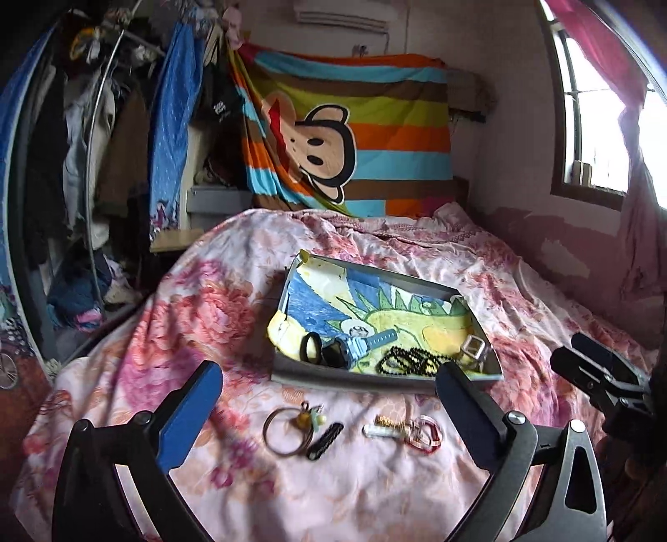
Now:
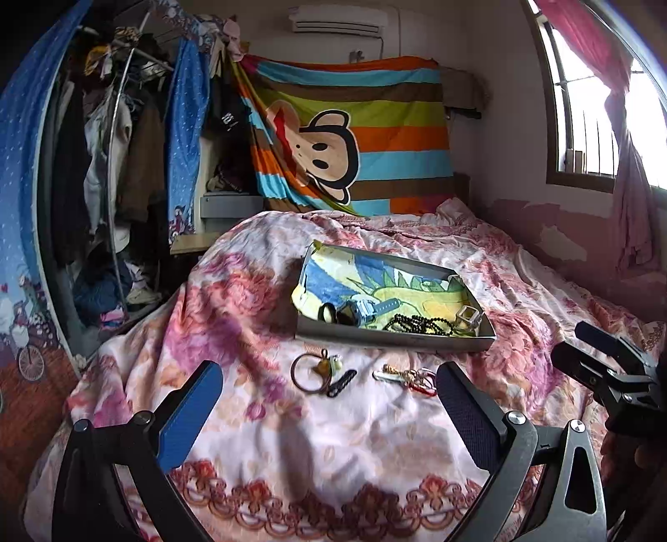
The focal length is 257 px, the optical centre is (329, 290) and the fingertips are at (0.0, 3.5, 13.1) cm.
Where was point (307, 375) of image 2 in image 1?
[283, 430]
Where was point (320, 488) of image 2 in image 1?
out of view
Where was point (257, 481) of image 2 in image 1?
out of view
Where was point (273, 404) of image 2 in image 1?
[242, 471]
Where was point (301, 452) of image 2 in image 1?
[274, 535]
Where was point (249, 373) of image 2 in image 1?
[213, 429]
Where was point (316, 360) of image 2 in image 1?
[294, 412]
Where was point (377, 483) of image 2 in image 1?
out of view
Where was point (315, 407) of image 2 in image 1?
[292, 474]
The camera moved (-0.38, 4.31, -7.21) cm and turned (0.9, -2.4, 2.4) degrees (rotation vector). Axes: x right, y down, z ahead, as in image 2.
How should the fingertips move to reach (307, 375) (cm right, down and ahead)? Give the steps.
In image 1: (283, 430)
Lens distortion: too large to triangulate
Depth by eye ≈ 29.8 cm
Right of the camera ≈ -2.7 cm
Down from the camera ≈ 10.2 cm
Offset = (right, down, depth) − fingertips = (-2.7, 10.2, 29.8) − (0.0, 3.5, 13.1) = (-2.7, 6.7, 16.7) cm
Is that point where the fingertips would close? no
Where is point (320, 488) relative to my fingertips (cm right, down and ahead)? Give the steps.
In image 1: out of view, so can't triangulate
Depth by eye ≈ 15.7 cm
Right of the camera ≈ -0.7 cm
Down from the camera ≈ 15.5 cm
Offset = (right, down, depth) − fingertips = (-0.7, 15.5, 15.7) − (0.0, 3.5, 13.1) = (-0.7, 12.0, 2.6) cm
Is that point where the fingertips would close? no
